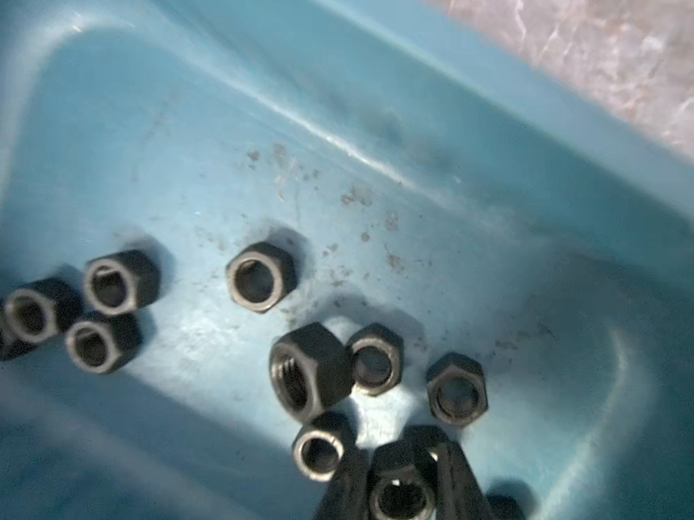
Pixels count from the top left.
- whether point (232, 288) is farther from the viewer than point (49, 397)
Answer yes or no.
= no
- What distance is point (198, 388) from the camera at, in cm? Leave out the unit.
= 13.0
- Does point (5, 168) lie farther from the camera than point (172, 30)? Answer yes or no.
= yes
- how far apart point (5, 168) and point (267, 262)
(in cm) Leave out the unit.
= 9.5
